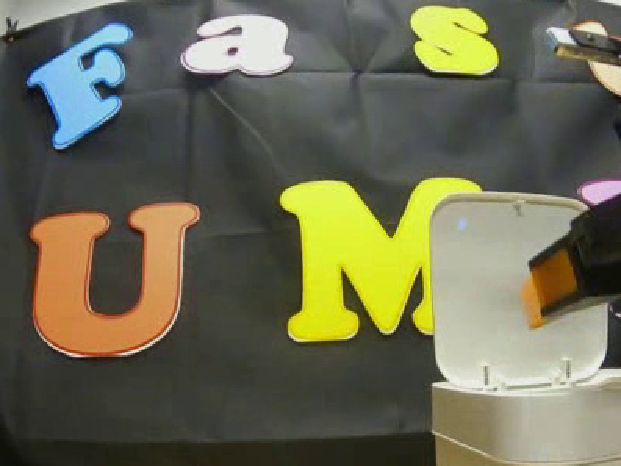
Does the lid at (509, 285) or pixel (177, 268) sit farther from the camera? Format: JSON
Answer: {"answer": "pixel (177, 268)"}
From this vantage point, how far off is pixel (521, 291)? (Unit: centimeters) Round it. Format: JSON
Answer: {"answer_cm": 41}
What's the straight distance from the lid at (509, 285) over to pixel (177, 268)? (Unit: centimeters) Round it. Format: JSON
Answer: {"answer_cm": 51}
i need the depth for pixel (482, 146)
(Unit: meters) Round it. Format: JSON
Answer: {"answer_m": 0.89}
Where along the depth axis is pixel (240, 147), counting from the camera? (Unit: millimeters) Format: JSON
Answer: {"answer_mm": 850}
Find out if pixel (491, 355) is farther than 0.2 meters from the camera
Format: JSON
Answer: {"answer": true}
